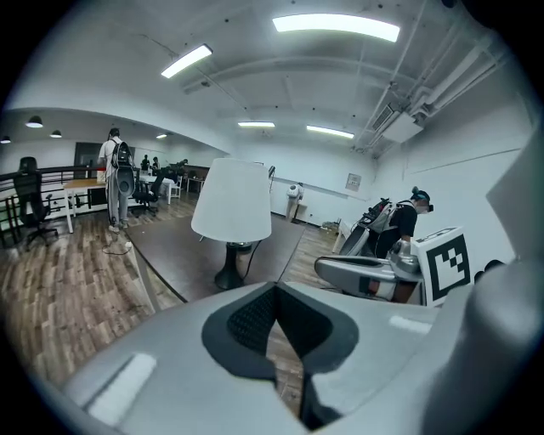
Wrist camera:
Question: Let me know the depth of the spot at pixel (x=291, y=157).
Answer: 389.1 centimeters.

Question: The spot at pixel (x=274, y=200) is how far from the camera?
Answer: 430.8 centimeters.

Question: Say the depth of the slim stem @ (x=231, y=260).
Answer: 36.2 centimeters.

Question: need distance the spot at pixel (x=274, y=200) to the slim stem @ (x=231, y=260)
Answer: 402.6 centimeters.

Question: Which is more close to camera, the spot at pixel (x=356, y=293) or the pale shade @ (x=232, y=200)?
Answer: The spot at pixel (x=356, y=293).

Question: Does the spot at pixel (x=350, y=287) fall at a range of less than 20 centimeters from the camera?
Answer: Yes.

